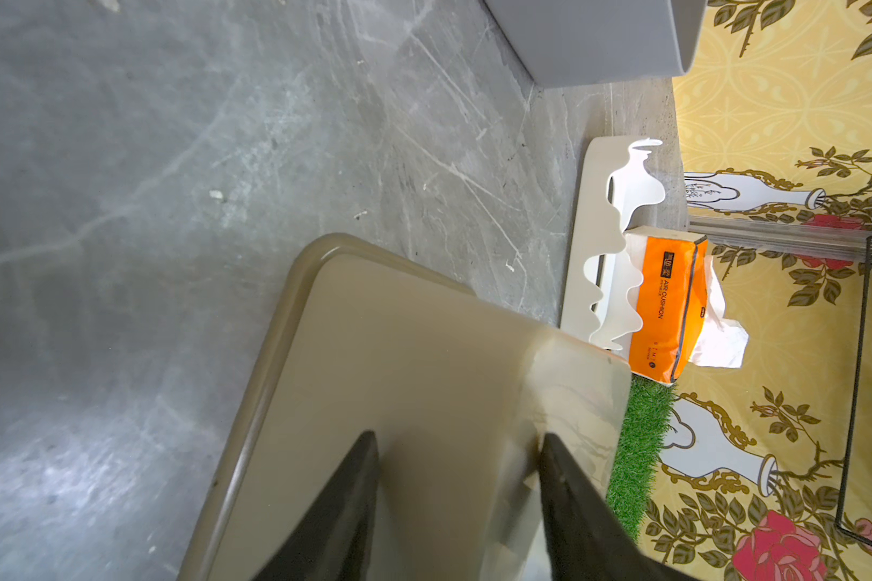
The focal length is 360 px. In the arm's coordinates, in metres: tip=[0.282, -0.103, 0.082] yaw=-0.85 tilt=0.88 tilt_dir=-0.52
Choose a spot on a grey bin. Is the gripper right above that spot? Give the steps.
Grey bin: at (598, 5)
Going straight down, the gripper lands at: (306, 353)
Offset right in the image ≈ 0.121 m
Offset up in the image ≈ 0.136 m
Image right, in the arm's axes = (cos(yaw), sin(yaw)) = (cos(-0.85), sin(-0.85)) = (0.660, -0.751)
Image up, in the arm's axes = (-sin(yaw), cos(yaw)) = (0.751, 0.660)
Move = offset right × image right + offset up × image up = 0.121 × (0.660, -0.751) + 0.136 × (0.751, 0.660) = (0.182, -0.001) m
Target = tip + move = (0.282, -0.103) + (0.182, -0.001) = (0.464, -0.104) m
Length of the move = √(0.182² + (-0.001)²) = 0.182 m
Lined up (within 0.02 m)? 0.182 ≥ 0.02, so no
